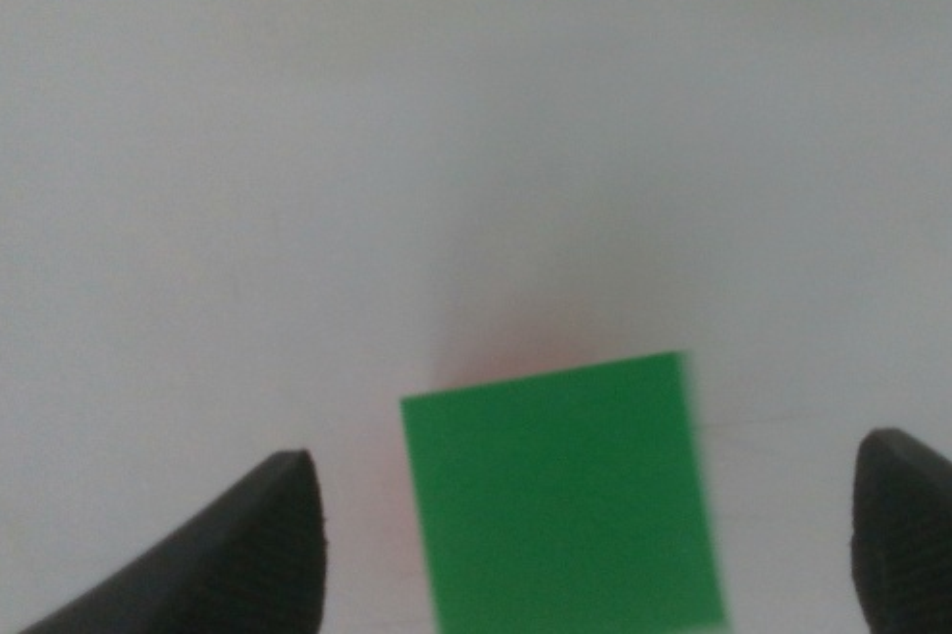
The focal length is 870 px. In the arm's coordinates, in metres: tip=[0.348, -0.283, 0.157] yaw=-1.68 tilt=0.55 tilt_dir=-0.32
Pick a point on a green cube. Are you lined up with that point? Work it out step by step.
Green cube: at (559, 500)
Spot straight below the gripper: (586, 490)
Error right in the image ≈ -0.004 m
Error up in the image ≈ -0.001 m
Image right, in the arm's axes = (cos(yaw), sin(yaw)) = (cos(-1.68), sin(-1.68)) = (-0.109, -0.994)
Image up, in the arm's axes = (-sin(yaw), cos(yaw)) = (0.994, -0.109)
Move = error right × image right + error up × image up = -0.004 × (-0.109, -0.994) + (-0.001) × (0.994, -0.109) = (-0.001, 0.004) m
Target = tip + move = (0.348, -0.283) + (-0.001, 0.004) = (0.347, -0.279) m
Length of the move = √((-0.001)² + 0.004²) = 0.004 m
Lined up (within 0.02 m)? 0.004 < 0.02, so yes
